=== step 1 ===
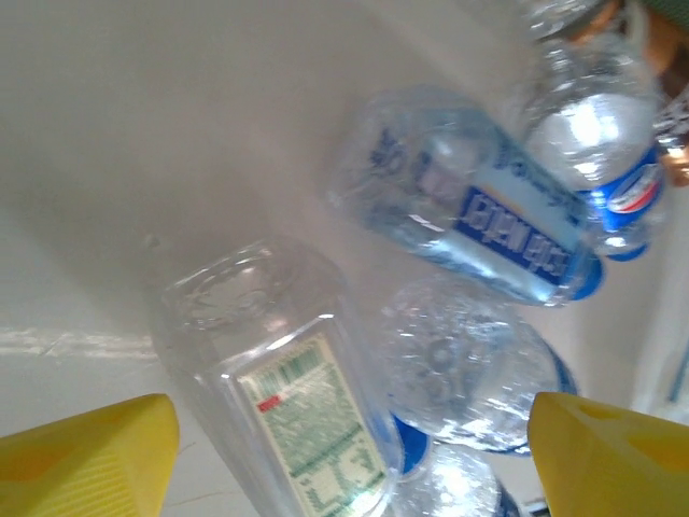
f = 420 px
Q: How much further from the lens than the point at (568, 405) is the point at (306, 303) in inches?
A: My estimate is 1.6 inches.
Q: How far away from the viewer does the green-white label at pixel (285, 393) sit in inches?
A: The camera is 4.7 inches from the green-white label at pixel (285, 393).
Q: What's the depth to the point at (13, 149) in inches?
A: The point at (13, 149) sits about 4.7 inches away.
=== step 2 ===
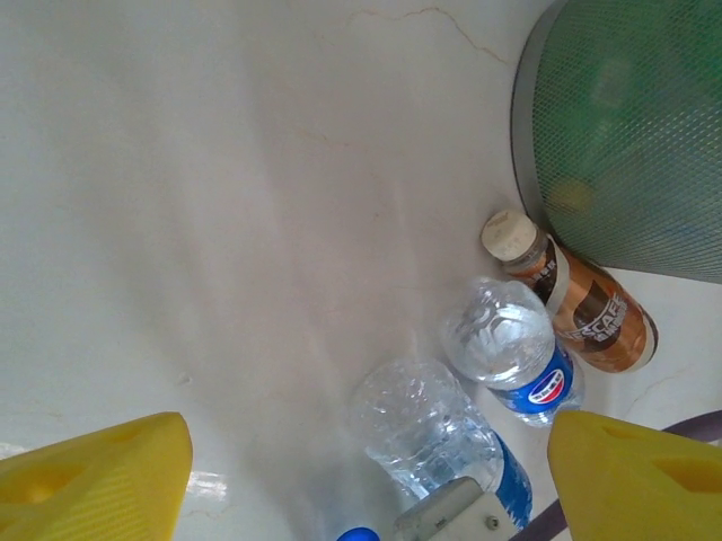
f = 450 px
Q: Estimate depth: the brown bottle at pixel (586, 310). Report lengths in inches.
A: It's roughly 11.7 inches from the lens.
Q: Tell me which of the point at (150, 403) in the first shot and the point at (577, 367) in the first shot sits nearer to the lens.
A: The closer one is the point at (150, 403) in the first shot.
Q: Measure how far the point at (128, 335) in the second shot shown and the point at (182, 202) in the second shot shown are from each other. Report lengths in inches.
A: That's roughly 2.4 inches.
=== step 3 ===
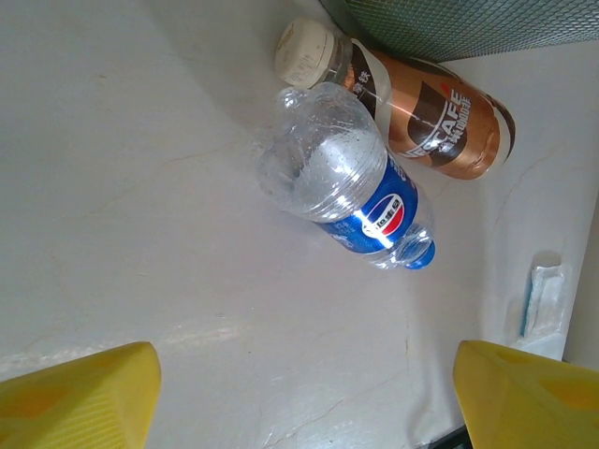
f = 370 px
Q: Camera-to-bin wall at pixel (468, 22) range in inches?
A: 7.0 inches or so.
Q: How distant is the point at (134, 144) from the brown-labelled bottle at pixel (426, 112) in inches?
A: It comes to 6.0 inches.
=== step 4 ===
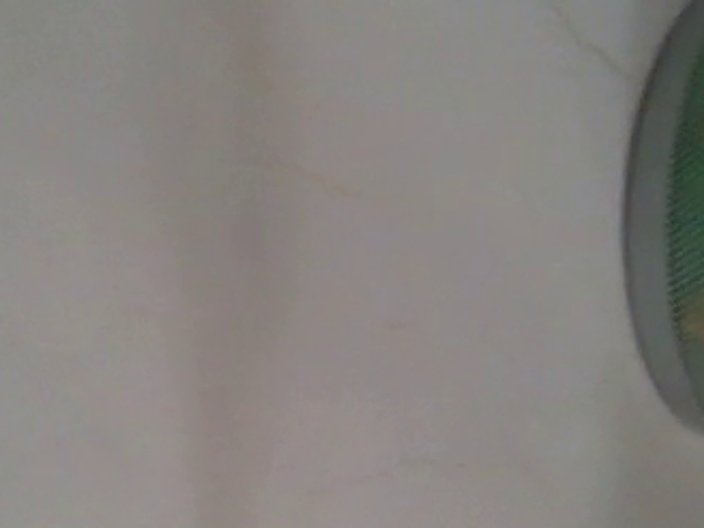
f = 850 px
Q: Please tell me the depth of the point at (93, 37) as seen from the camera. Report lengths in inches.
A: About 7.8 inches.
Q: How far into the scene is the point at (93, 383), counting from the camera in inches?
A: I'd estimate 7.9 inches.
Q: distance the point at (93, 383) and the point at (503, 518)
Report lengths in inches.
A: Roughly 6.6 inches in a straight line.
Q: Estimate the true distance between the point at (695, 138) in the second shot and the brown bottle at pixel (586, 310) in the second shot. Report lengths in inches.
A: I get 4.8 inches.
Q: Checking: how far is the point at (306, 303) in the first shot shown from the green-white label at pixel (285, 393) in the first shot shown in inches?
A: About 1.0 inches, straight-line.
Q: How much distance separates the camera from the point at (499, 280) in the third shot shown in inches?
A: About 16.0 inches.
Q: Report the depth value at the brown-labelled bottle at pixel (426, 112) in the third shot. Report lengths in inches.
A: The brown-labelled bottle at pixel (426, 112) in the third shot sits about 8.1 inches away.
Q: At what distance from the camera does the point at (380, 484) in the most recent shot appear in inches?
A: Somewhere near 10.3 inches.
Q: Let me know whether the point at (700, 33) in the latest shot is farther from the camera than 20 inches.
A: no
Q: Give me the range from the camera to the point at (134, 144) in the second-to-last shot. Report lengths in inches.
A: It's 6.5 inches away.
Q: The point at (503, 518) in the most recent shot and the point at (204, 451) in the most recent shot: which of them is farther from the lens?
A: I'd go with the point at (503, 518) in the most recent shot.
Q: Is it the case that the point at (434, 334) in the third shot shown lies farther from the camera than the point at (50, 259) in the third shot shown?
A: yes
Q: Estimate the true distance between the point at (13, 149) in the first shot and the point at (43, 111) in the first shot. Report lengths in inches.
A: 0.5 inches
